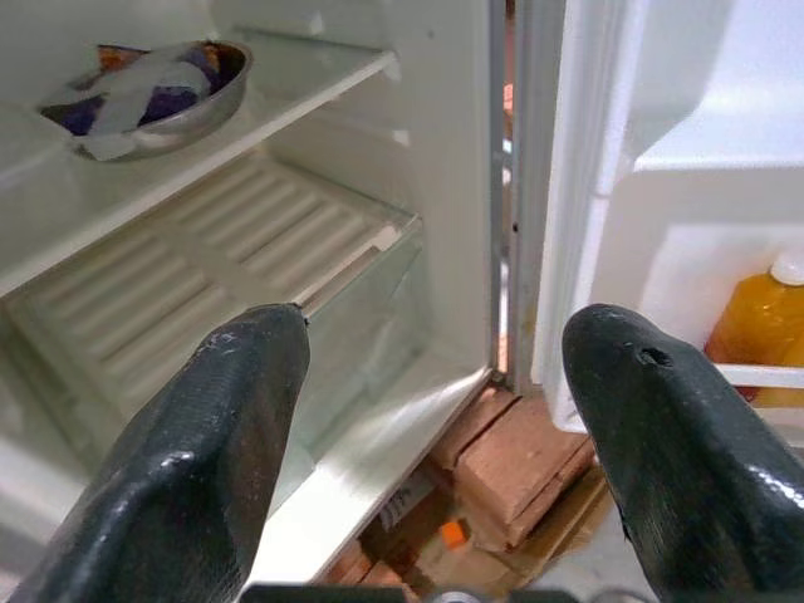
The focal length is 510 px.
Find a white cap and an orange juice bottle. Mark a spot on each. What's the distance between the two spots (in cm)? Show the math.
White cap: at (785, 266), depth ≈ 43.9 cm
Orange juice bottle: at (760, 323), depth ≈ 47.5 cm
Difference in the image plane ≈ 5.1 cm
Depth difference = 47.5 - 43.9 = 3.6 cm
Distance = √(difference in the image plane² + depth difference²) = √(5.1² + 3.6²) = 6.2 cm
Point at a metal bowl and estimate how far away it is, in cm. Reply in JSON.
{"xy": [166, 135], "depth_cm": 34.0}
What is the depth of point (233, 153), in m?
0.366
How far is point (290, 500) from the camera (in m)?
0.595
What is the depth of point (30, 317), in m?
0.488
